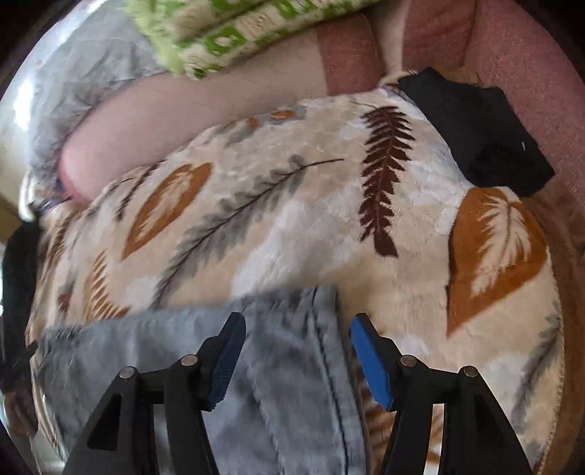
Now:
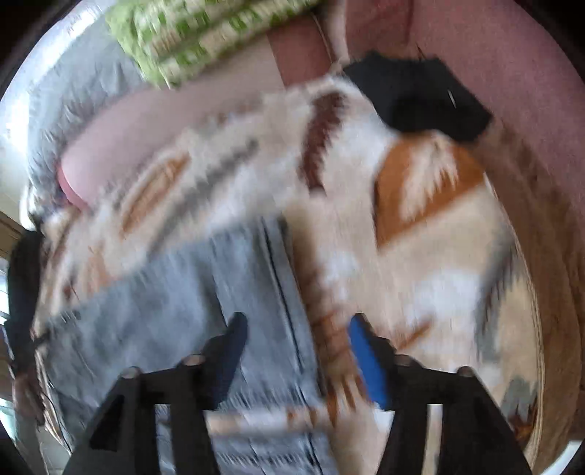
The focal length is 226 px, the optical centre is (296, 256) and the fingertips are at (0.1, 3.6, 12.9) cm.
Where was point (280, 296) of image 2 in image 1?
[330, 391]
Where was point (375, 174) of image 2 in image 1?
[451, 233]
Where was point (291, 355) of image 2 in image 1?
[340, 447]
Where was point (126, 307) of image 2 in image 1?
[132, 352]
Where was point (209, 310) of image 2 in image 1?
[244, 406]
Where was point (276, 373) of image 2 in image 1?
[319, 462]
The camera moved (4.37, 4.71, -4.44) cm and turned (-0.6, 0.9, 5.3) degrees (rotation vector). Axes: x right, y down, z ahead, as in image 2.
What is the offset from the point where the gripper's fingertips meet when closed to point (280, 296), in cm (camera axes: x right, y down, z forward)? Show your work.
Match in image 1: (330, 391)
Lens distortion: too large to triangulate
Estimated depth ≈ 16.9 cm
Right of the camera = (x - centre x) × depth / focal length = (280 - 296) × 16.9 / 226 = -1.2 cm
Down from the camera = (y - centre y) × depth / focal length = (296 - 256) × 16.9 / 226 = 3.0 cm
Offset = (right, down, depth) - fingertips = (-1.2, 3.0, 16.9) - (0.1, 3.6, 12.9) = (-1.3, -0.6, 4.0) cm
Between the fingers? no
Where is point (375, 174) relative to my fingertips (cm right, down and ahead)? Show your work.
Match in image 1: (451, 233)
Lens distortion: too large to triangulate
Estimated depth ≈ 19.8 cm
Right of the camera ≈ 7.6 cm
Down from the camera ≈ -7.8 cm
Offset = (right, down, depth) - fingertips = (7.6, -7.8, 19.8) - (0.1, 3.6, 12.9) = (7.5, -11.4, 6.9) cm
Between the fingers? no
